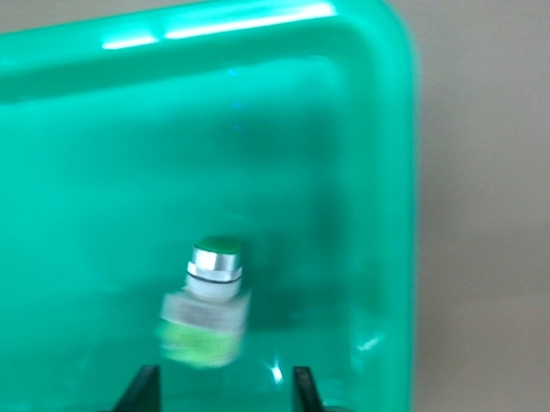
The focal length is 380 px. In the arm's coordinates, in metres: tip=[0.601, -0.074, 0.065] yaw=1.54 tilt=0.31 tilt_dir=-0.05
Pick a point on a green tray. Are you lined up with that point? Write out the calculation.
Green tray: pixel (103, 143)
Going straight down, the gripper lands at: (231, 316)
Gap right in the image ≈ -0.065 m
Gap up in the image ≈ 0.092 m
Image right, in the arm's axes = (cos(yaw), sin(yaw)) = (cos(1.54), sin(1.54)) = (0.031, 1.000)
Image up, in the arm's axes = (-sin(yaw), cos(yaw)) = (-1.000, 0.031)
Move = gap right × image right + gap up × image up = -0.065 × (0.031, 1.000) + 0.092 × (-1.000, 0.031) = (-0.094, -0.062) m
Goal = tip + move = (0.601, -0.074) + (-0.094, -0.062) = (0.507, -0.136) m
Distance to move = √((-0.094)² + (-0.062)²) = 0.113 m
Lined up (within 0.02 m)? 0.113 ≥ 0.02, so no
